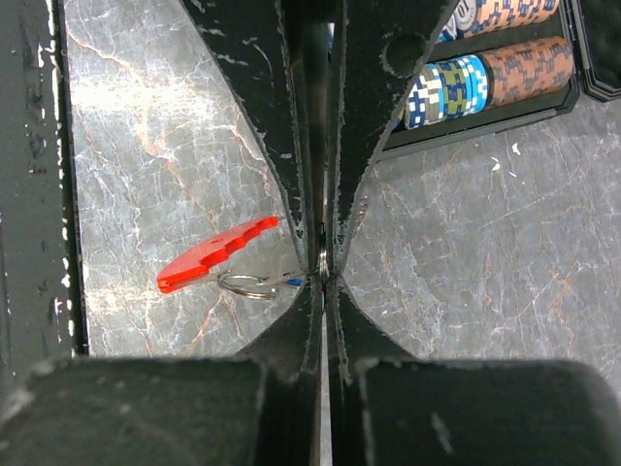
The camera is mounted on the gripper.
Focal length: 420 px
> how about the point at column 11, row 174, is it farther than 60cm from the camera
No
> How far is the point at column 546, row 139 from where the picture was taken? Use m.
0.362m
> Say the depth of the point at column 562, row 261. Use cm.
37.2cm
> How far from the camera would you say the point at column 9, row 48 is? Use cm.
28.5cm
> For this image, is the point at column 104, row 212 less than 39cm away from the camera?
Yes
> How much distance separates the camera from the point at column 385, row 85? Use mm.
82mm
